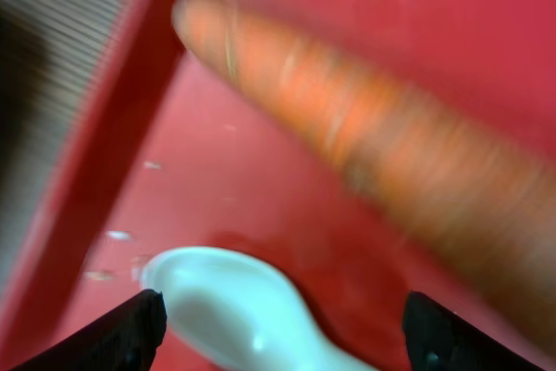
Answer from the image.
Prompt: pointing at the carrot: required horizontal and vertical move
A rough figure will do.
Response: Right 61 mm, then up 27 mm.

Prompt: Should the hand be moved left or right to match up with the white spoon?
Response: Left.

